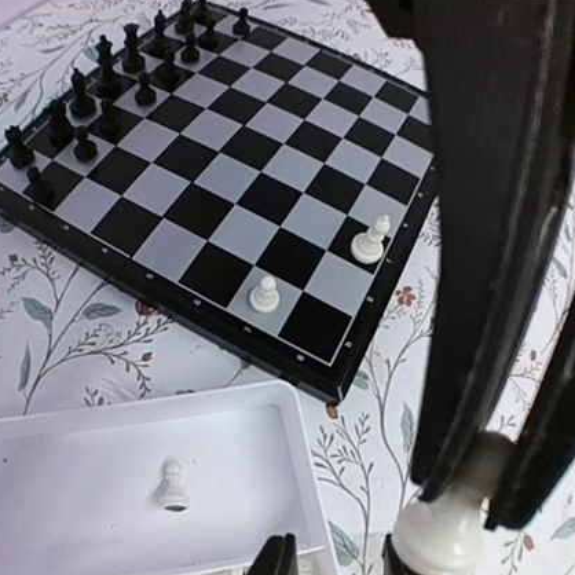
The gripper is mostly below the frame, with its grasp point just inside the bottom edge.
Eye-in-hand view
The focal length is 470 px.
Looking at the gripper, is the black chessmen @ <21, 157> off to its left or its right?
left
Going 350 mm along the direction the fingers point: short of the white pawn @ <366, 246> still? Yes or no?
no
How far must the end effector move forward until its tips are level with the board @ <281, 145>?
10.4 in
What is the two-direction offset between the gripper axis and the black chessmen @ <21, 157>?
left 8.3 in, then up 3.0 in
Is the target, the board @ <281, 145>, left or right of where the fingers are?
left
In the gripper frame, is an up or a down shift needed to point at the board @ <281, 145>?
up
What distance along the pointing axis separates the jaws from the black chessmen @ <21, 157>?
8.0 in
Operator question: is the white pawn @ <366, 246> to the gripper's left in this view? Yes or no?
no
